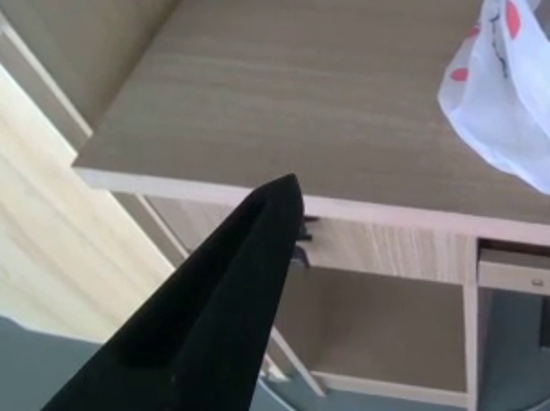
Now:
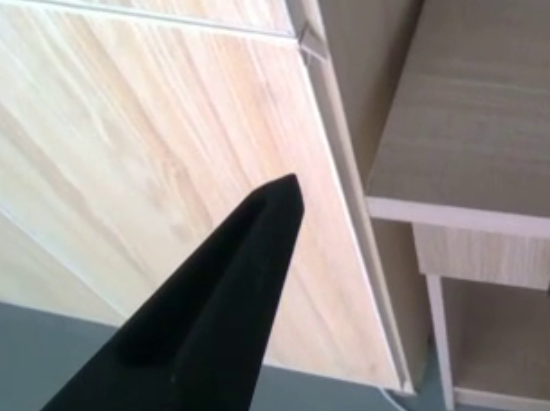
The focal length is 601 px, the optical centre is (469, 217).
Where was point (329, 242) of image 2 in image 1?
[108, 218]
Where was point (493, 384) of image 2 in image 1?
[350, 368]
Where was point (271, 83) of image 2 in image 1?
out of view
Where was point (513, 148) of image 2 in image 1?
[227, 121]
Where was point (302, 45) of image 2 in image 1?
out of view
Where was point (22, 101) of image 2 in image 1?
out of view
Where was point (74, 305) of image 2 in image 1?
out of view
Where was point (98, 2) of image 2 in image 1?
out of view
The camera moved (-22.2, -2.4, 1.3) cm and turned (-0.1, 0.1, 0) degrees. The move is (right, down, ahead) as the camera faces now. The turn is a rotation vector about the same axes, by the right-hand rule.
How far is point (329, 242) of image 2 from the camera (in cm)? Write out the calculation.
Same point in image 1: (108, 218)
Lens distortion: small
Corrected for the turn = (108, 218) rotated by (0.1, -0.1, 0) degrees = (107, 217)
Parallax in x = 107 - 329 = -222 px
Pixels from centre = 107 - 469 = -362 px
Depth = (focal length * move right - pixels from centre * move ahead) / parallax = (601 * (-22.2) - (-362) * 1.3) / (-222) = (-13342.2 - (-470.6)) / (-222) = -12871.6 / (-222) = 58.0 cm
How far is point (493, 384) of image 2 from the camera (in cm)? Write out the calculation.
Same point in image 1: (350, 368)
Lens distortion: small
Corrected for the turn = (350, 368) rotated by (0.1, -0.1, 0) degrees = (349, 367)
Parallax in x = 349 - 493 = -144 px
Pixels from centre = 349 - 469 = -120 px
Depth = (focal length * move right - pixels from centre * move ahead) / parallax = (601 * (-22.2) - (-120) * 1.3) / (-144) = (-13342.2 - (-156)) / (-144) = -13186.2 / (-144) = 91.6 cm
